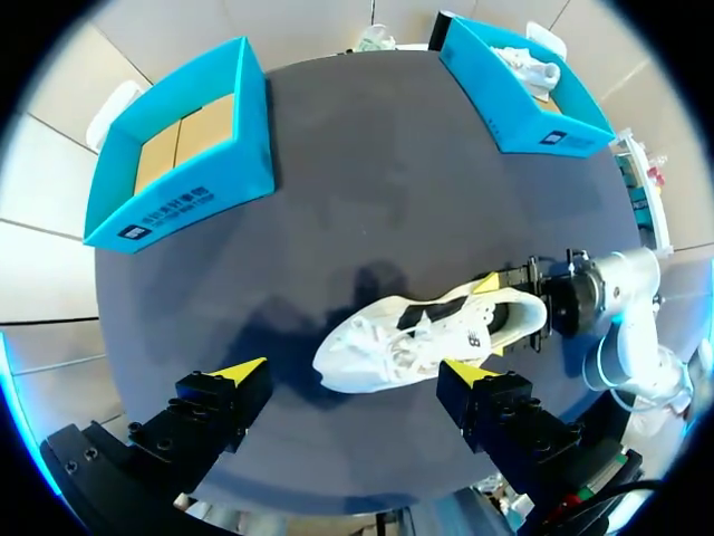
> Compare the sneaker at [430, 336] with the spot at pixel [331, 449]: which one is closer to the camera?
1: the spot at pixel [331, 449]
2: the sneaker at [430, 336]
2
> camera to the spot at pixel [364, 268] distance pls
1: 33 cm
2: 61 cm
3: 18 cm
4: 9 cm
1
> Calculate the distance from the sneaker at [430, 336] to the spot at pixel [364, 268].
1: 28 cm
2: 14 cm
2
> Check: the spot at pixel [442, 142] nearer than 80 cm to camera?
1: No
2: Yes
2
